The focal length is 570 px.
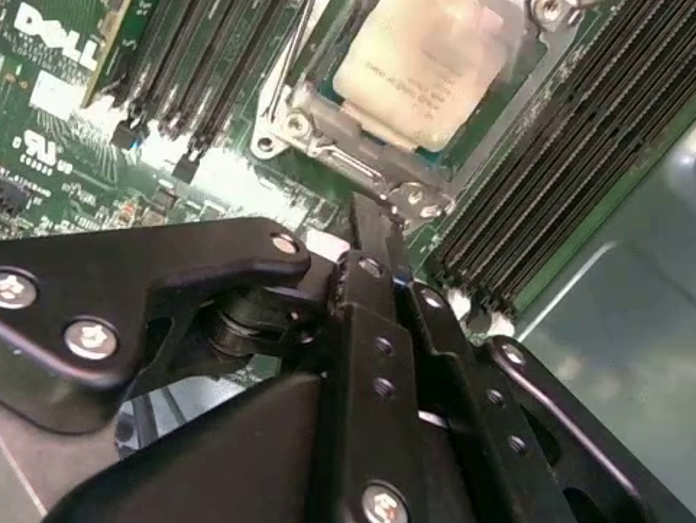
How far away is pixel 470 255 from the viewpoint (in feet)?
0.703

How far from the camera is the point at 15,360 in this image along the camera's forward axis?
0.062m

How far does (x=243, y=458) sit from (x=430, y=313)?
0.207 ft

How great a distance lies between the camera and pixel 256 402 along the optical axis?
78 millimetres

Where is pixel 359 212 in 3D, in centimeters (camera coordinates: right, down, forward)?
(0.3, -1.3, 15.5)

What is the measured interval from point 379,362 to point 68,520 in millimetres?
48

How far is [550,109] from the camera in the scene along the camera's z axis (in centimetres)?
19.3

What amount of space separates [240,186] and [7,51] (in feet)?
0.278

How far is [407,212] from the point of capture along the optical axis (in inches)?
8.12

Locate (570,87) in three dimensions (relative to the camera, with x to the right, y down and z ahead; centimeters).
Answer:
(7.3, -5.7, 19.0)

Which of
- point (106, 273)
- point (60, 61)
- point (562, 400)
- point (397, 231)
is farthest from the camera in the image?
point (60, 61)

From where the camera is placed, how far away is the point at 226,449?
68 mm

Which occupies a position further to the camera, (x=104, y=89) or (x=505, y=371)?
(x=104, y=89)

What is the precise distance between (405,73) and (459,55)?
17 millimetres

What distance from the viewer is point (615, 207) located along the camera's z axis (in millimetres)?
211

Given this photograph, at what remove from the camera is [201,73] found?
180mm

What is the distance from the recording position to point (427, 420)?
9.4 cm

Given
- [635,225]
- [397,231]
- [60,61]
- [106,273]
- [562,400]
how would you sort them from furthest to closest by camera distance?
[635,225]
[60,61]
[397,231]
[562,400]
[106,273]

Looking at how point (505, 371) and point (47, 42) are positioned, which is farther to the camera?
point (47, 42)

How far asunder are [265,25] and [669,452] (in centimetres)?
16.7

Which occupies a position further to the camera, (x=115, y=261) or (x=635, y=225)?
(x=635, y=225)

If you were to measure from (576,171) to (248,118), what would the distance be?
0.377 feet

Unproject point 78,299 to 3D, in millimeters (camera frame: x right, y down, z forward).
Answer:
(-35, 5, 72)
